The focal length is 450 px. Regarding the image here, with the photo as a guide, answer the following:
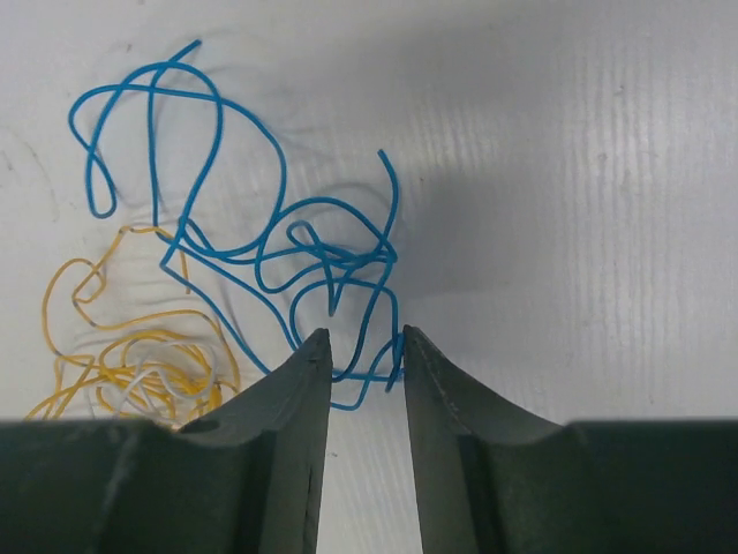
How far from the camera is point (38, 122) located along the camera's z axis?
0.638 ft

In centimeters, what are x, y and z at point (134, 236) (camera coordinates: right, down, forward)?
(-10.4, -2.2, 19.6)

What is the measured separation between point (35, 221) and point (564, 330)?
0.791 ft

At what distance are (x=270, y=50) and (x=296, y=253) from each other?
7.5cm

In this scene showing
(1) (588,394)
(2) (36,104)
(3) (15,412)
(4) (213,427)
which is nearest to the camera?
(4) (213,427)

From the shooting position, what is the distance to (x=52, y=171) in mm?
200

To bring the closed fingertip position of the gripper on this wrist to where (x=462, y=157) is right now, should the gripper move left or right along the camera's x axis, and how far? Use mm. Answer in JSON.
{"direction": "right", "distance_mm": 34}

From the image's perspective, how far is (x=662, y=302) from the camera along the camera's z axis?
0.503 ft

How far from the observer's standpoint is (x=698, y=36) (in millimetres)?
130

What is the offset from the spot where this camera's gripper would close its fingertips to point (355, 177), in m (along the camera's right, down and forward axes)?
(-0.004, -0.057, 0.016)

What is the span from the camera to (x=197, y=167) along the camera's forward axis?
178 mm

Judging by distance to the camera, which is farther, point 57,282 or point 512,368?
point 57,282

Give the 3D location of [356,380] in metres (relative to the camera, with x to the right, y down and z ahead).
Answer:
(-0.006, 0.040, 0.186)

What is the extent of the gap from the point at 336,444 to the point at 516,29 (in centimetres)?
17.7

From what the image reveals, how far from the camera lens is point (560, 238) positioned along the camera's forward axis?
15.6 centimetres

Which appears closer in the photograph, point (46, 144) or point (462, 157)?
point (462, 157)

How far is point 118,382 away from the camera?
8.69 inches

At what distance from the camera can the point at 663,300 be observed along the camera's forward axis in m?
0.153

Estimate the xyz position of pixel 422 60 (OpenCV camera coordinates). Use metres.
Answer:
(0.018, -0.076, 0.151)

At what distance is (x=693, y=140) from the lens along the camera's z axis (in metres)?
0.138

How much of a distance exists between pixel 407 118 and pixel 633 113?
0.237 ft

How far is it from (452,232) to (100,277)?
165mm

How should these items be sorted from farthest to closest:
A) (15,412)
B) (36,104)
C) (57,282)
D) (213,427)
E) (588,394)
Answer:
(15,412) → (57,282) → (36,104) → (588,394) → (213,427)

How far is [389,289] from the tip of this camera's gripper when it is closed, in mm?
28

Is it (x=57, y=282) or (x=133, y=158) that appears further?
(x=57, y=282)

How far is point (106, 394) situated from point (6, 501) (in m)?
0.233

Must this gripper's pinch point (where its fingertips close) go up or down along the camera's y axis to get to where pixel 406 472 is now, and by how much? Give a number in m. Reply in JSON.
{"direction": "down", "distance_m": 0.065}
